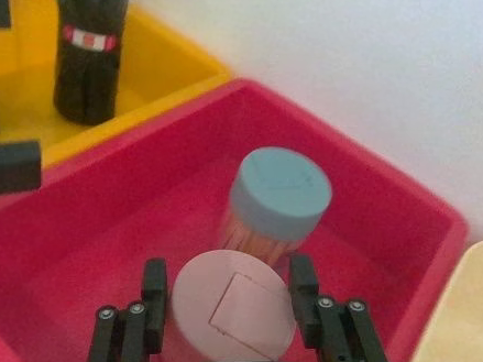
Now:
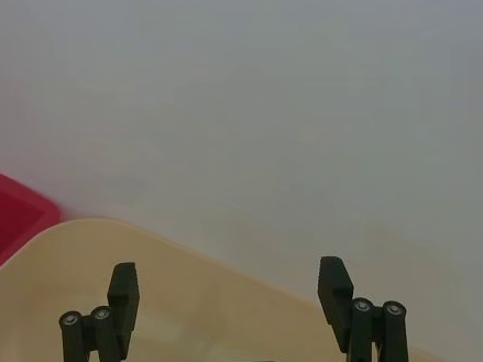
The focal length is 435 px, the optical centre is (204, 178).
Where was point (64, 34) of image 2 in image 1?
out of view
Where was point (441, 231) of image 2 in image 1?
out of view
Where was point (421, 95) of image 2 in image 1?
out of view
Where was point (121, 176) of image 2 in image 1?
out of view
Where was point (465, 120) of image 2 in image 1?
out of view
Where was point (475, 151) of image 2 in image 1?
out of view
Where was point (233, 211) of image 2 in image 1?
out of view
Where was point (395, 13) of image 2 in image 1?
out of view
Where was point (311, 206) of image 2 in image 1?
out of view
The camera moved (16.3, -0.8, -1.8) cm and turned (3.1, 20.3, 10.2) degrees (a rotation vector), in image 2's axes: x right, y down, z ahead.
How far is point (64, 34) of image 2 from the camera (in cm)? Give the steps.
In image 1: out of view, so can't triangulate
Depth by eye ~ 23.9 cm
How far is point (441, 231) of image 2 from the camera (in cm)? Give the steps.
In image 1: out of view, so can't triangulate
Depth by eye ~ 21.1 cm
